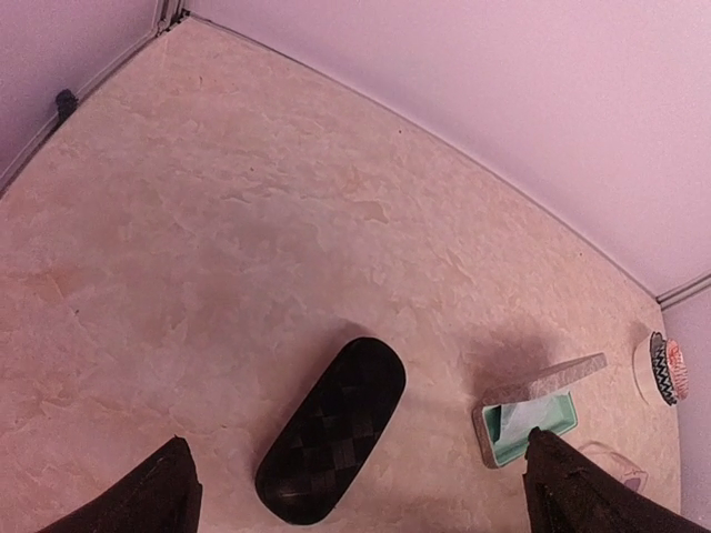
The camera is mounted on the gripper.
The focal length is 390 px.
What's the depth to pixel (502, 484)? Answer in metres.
I'd estimate 0.338 metres.

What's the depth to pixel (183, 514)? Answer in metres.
I'd estimate 0.082 metres.

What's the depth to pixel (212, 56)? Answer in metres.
I'd estimate 0.419 metres.

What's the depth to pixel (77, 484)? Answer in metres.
I'd estimate 0.187 metres.

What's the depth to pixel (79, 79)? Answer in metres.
I'd estimate 0.341 metres.

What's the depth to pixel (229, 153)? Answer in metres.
I'd estimate 0.367 metres.

